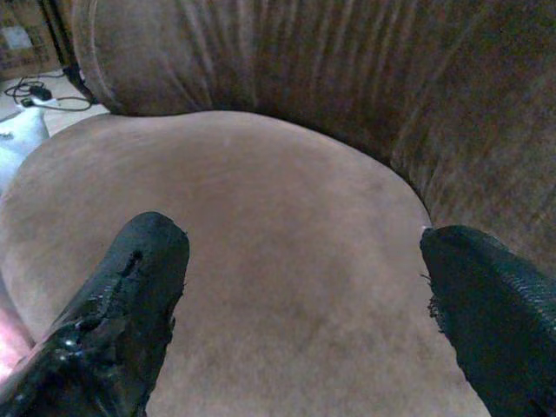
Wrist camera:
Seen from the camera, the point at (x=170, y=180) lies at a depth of 44.9 cm.
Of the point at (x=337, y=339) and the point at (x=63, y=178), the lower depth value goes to the point at (x=337, y=339).
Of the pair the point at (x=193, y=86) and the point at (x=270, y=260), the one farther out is the point at (x=193, y=86).
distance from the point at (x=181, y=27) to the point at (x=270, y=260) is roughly 48.1 cm
